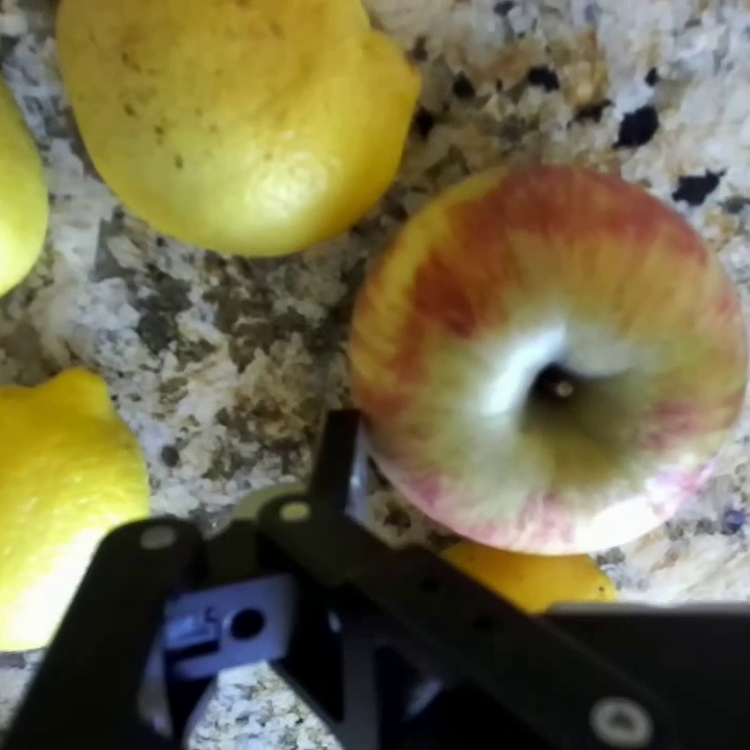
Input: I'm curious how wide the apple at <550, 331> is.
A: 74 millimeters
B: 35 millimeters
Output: A: 74 millimeters
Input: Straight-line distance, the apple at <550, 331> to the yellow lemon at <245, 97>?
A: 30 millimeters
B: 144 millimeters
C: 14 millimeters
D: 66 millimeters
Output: D: 66 millimeters
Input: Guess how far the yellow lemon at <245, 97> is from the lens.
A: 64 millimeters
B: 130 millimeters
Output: B: 130 millimeters
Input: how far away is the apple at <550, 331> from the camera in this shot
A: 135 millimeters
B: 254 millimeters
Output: A: 135 millimeters
